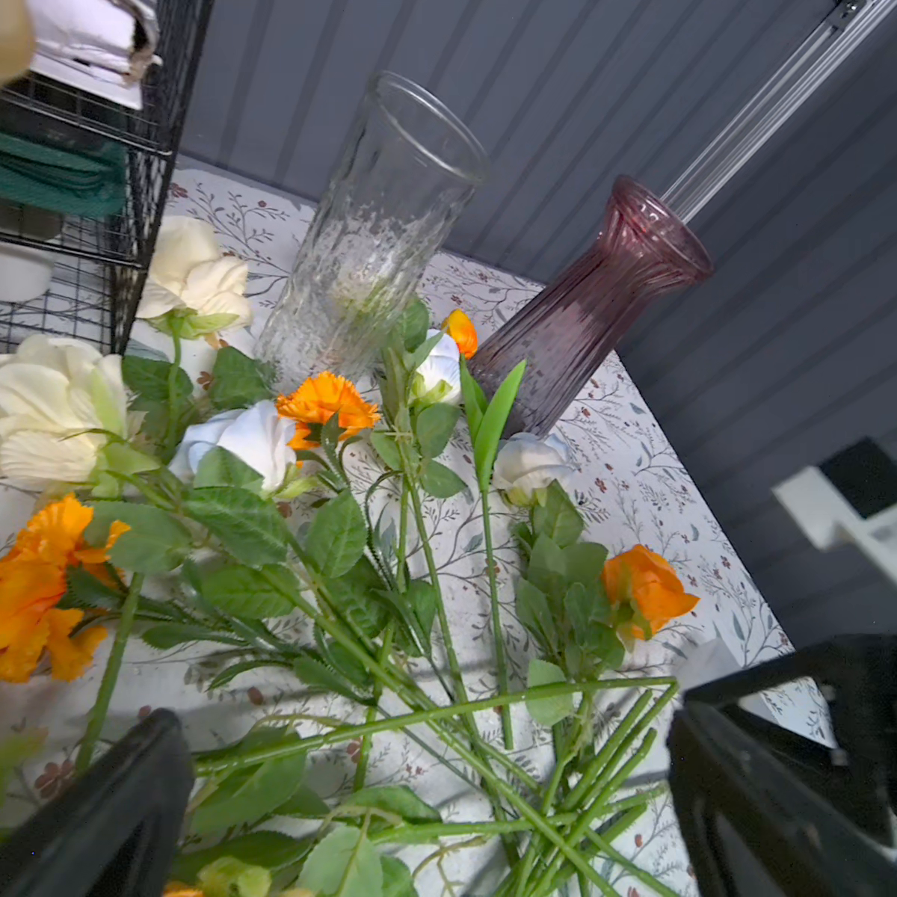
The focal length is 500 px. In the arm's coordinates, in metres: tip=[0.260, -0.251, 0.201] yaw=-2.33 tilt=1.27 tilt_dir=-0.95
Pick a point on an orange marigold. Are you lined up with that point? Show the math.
Orange marigold: pixel (327, 397)
Spot straight below the gripper: (207, 846)
Gap right in the image ≈ 0.007 m
Gap up in the image ≈ 0.223 m
Image right, in the arm's axes = (cos(yaw), sin(yaw)) = (cos(-2.33), sin(-2.33)) = (-0.688, -0.725)
Image up, in the arm's axes = (-sin(yaw), cos(yaw)) = (0.725, -0.688)
Move = gap right × image right + gap up × image up = 0.007 × (-0.688, -0.725) + 0.223 × (0.725, -0.688) = (0.157, -0.158) m
New position = tip + move = (0.260, -0.251) + (0.157, -0.158) = (0.417, -0.409) m
Length of the move = √(0.157² + (-0.158)²) = 0.223 m
Lined up (within 0.02 m)? 0.223 ≥ 0.02, so no
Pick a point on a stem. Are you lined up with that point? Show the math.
Stem: pixel (137, 581)
Spot straight below the gripper: (207, 846)
Gap right in the image ≈ -0.060 m
Gap up in the image ≈ 0.086 m
Image right, in the arm's axes = (cos(yaw), sin(yaw)) = (cos(-2.33), sin(-2.33)) = (-0.688, -0.725)
Image up, in the arm's axes = (-sin(yaw), cos(yaw)) = (0.725, -0.688)
Move = gap right × image right + gap up × image up = -0.060 × (-0.688, -0.725) + 0.086 × (0.725, -0.688) = (0.104, -0.016) m
New position = tip + move = (0.260, -0.251) + (0.104, -0.016) = (0.364, -0.267) m
Length of the move = √(0.104² + (-0.016)²) = 0.105 m
Lined up (within 0.02 m)? 0.105 ≥ 0.02, so no
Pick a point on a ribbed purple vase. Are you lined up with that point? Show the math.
Ribbed purple vase: pixel (646, 256)
Spot straight below the gripper: (207, 846)
Gap right in the image ≈ 0.168 m
Gap up in the image ≈ 0.298 m
Image right, in the arm's axes = (cos(yaw), sin(yaw)) = (cos(-2.33), sin(-2.33)) = (-0.688, -0.725)
Image up, in the arm's axes = (-sin(yaw), cos(yaw)) = (0.725, -0.688)
Move = gap right × image right + gap up × image up = 0.168 × (-0.688, -0.725) + 0.298 × (0.725, -0.688) = (0.100, -0.327) m
New position = tip + move = (0.260, -0.251) + (0.100, -0.327) = (0.360, -0.578) m
Length of the move = √(0.100² + (-0.327)²) = 0.342 m
Lined up (within 0.02 m)? 0.342 ≥ 0.02, so no
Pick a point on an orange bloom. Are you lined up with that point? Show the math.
Orange bloom: pixel (641, 581)
Spot straight below the gripper: (207, 846)
Gap right in the image ≈ 0.275 m
Gap up in the image ≈ 0.167 m
Image right, in the arm's axes = (cos(yaw), sin(yaw)) = (cos(-2.33), sin(-2.33)) = (-0.688, -0.725)
Image up, in the arm's axes = (-sin(yaw), cos(yaw)) = (0.725, -0.688)
Move = gap right × image right + gap up × image up = 0.275 × (-0.688, -0.725) + 0.167 × (0.725, -0.688) = (-0.068, -0.314) m
New position = tip + move = (0.260, -0.251) + (-0.068, -0.314) = (0.192, -0.565) m
Length of the move = √((-0.068)² + (-0.314)²) = 0.321 m
Lined up (within 0.02 m)? 0.321 ≥ 0.02, so no
